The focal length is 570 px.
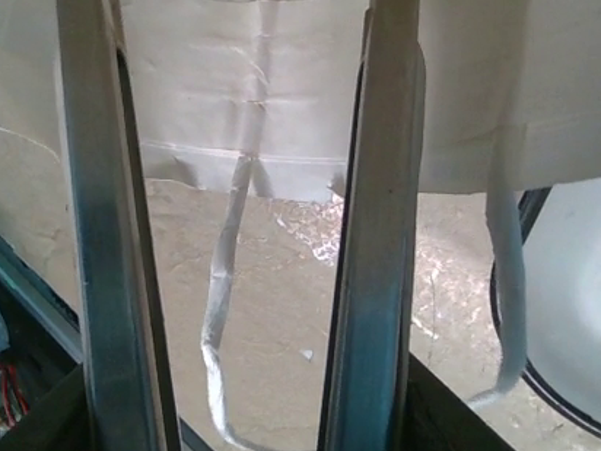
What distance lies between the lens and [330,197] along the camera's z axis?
0.731 feet

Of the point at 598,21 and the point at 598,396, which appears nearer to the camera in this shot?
the point at 598,21

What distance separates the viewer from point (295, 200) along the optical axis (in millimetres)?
231

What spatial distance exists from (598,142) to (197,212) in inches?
6.37

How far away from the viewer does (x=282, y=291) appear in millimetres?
252

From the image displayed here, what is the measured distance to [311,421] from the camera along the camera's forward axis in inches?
10.44

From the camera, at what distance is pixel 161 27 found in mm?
207

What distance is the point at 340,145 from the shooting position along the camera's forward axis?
210 mm

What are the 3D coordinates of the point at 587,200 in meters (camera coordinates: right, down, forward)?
(0.084, -0.008, 0.177)

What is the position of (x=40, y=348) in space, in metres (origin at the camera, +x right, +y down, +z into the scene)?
(-0.162, 0.077, 0.348)

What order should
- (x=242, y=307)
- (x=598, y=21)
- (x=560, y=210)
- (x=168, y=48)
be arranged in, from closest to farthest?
(x=598, y=21)
(x=560, y=210)
(x=168, y=48)
(x=242, y=307)

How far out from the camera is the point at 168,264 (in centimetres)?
28.1

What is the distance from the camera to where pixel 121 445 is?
0.073m

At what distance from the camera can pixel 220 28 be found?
0.202 meters

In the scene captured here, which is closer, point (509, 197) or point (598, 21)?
point (598, 21)

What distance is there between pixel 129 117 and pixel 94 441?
0.045 meters

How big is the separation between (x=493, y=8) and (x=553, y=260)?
0.260ft

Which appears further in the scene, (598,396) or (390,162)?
(598,396)

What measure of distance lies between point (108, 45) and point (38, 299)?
314 millimetres

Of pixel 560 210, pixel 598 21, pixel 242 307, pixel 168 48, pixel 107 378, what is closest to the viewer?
pixel 107 378

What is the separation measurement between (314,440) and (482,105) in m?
0.169

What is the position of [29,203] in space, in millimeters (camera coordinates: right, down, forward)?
(-160, -13, 324)

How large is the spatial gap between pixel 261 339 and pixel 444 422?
196mm
